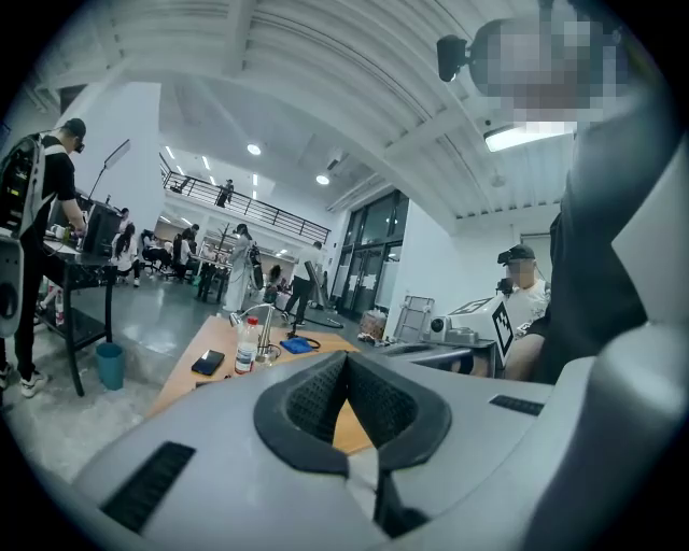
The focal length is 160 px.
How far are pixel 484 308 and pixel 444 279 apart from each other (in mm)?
2915

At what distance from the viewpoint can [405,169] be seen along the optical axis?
1745mm

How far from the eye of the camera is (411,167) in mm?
1754

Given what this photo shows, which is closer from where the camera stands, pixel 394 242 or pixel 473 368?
pixel 473 368

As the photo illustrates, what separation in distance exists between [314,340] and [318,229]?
5497 millimetres

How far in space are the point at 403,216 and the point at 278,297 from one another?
13.443 ft

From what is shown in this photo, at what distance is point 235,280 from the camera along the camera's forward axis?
2445 mm

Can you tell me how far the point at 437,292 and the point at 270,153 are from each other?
226.54 inches

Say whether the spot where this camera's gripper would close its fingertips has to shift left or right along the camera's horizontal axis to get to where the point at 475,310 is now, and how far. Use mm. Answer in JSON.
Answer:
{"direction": "right", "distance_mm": 144}

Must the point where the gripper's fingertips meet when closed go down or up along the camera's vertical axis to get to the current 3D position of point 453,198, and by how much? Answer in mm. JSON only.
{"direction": "up", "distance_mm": 1203}

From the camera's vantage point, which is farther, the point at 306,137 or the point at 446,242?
the point at 306,137

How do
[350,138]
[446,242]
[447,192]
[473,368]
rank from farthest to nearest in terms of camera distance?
1. [446,242]
2. [447,192]
3. [350,138]
4. [473,368]

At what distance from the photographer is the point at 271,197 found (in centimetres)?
512.3

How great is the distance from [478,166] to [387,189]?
3.37 metres

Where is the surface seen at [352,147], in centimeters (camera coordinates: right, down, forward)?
(7.9, -134.6, 148.5)

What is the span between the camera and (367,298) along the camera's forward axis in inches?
175.33

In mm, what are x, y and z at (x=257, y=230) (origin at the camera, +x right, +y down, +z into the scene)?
(-2972, -1461, 5062)

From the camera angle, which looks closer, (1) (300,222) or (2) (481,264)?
(2) (481,264)

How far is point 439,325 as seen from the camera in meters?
0.19

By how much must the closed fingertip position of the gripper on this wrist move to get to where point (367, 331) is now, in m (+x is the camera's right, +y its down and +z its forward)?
(0.496, 1.259, 3.396)

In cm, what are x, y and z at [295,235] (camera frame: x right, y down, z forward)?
(-180.3, -140.2, 568.7)

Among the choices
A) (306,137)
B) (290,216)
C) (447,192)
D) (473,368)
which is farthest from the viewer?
(290,216)

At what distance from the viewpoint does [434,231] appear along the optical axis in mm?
2935

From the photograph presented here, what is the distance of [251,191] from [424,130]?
5.62 meters

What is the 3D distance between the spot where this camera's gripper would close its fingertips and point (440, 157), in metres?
2.27

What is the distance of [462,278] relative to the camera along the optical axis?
232.2 centimetres

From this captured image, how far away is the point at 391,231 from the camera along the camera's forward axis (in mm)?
4316
